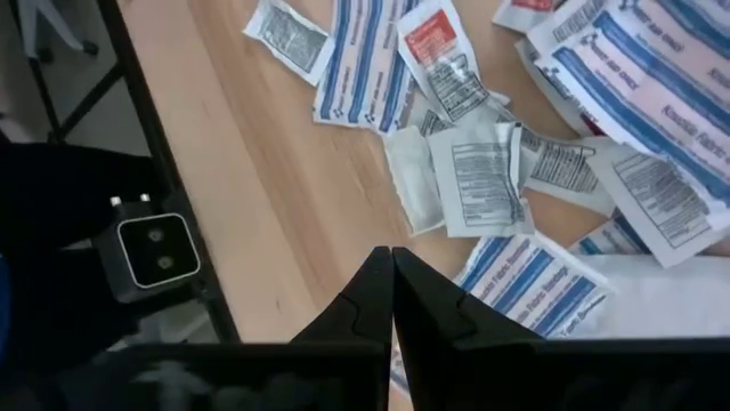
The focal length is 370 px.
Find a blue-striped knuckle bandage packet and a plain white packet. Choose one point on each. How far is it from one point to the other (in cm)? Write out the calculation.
Blue-striped knuckle bandage packet: pixel (522, 274), depth: about 16.5 cm
Plain white packet: pixel (406, 144), depth: about 18.3 cm
Offset in the image plane: about 7.8 cm
Depth offset = 18.3 - 16.5 = 1.8 cm
Straight-line distance = sqrt(offset in the image plane^2 + depth offset^2) = sqrt(7.8^2 + 1.8^2) = 8.0 cm
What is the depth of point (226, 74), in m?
0.24
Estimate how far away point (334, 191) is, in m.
0.21
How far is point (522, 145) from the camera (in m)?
0.16
